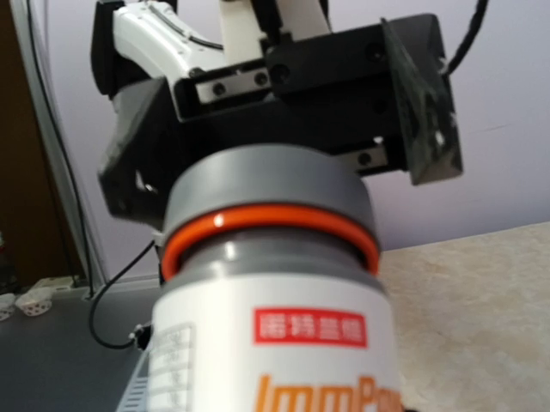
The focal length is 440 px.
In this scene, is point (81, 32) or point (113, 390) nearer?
point (113, 390)

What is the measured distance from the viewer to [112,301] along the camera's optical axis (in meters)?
0.744

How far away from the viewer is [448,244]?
0.726 m

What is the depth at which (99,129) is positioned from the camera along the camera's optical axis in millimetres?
745

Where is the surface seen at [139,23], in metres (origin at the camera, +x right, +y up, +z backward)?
(-0.126, 0.176, -0.393)

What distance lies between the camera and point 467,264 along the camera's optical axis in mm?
645

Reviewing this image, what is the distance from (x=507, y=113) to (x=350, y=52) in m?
0.686

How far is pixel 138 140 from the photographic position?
140 millimetres

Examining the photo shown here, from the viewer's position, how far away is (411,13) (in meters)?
0.672

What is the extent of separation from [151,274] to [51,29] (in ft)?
1.582

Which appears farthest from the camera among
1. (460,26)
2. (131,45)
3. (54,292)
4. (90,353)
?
(54,292)

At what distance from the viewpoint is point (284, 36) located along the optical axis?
0.233 meters

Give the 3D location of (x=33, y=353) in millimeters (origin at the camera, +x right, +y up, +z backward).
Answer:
(-366, -227, -610)

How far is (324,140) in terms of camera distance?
18.8 cm

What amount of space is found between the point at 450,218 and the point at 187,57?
1.993ft

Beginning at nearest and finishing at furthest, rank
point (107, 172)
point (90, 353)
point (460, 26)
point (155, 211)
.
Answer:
1. point (107, 172)
2. point (155, 211)
3. point (90, 353)
4. point (460, 26)

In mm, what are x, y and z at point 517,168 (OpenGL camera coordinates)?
(459, 70, -748)

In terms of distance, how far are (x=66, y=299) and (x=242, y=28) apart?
2.317 ft

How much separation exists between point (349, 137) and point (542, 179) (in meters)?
0.746

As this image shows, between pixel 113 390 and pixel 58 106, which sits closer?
pixel 113 390

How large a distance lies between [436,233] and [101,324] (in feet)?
2.000

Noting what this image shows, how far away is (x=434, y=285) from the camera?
0.609 meters
